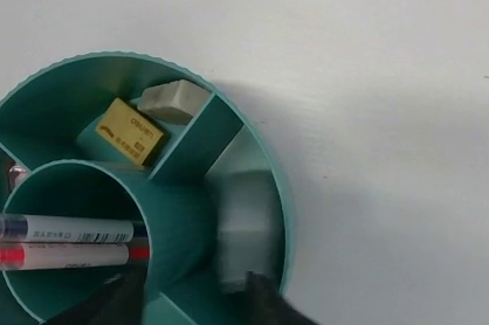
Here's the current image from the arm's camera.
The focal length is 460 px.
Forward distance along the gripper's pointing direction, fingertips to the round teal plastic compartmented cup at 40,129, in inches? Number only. 4
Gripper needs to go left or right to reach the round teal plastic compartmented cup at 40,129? left
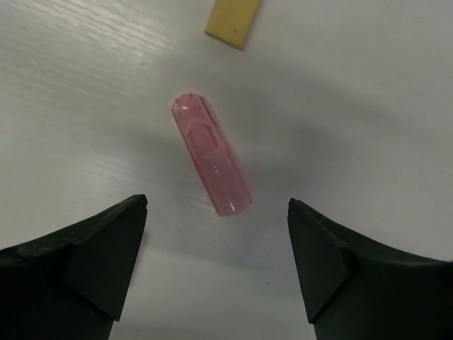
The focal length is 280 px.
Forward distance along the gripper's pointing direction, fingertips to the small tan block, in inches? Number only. 3
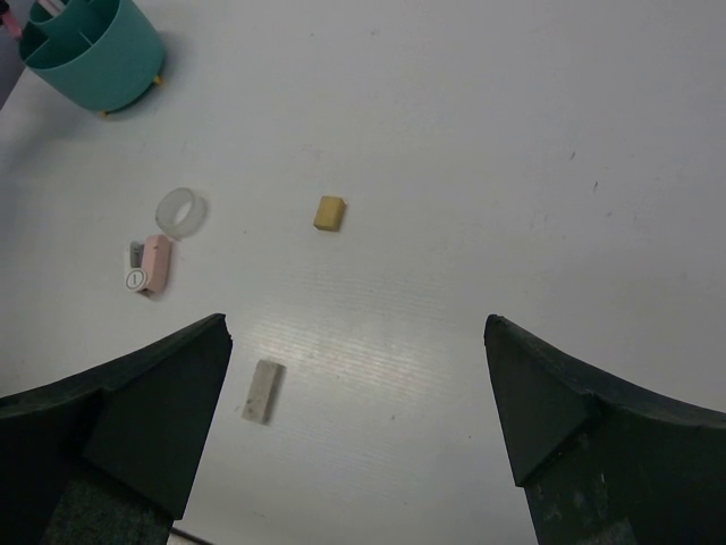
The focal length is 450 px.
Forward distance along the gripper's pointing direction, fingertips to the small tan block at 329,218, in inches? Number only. 9
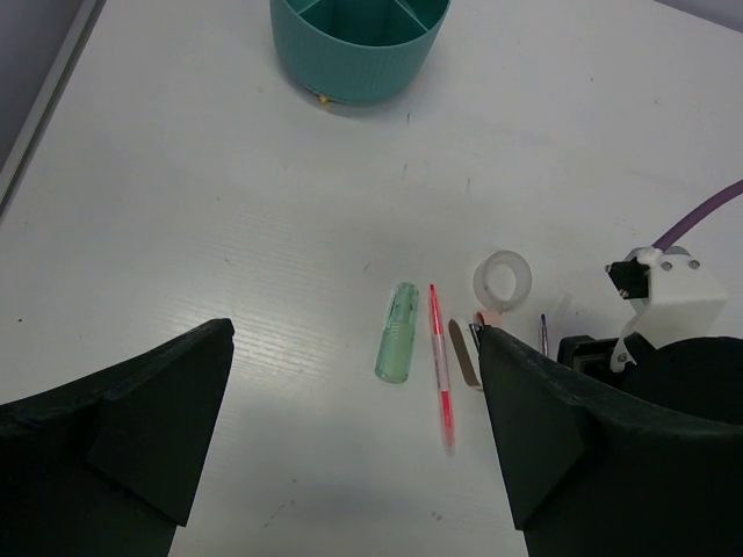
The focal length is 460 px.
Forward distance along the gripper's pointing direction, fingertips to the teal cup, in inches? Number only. 11
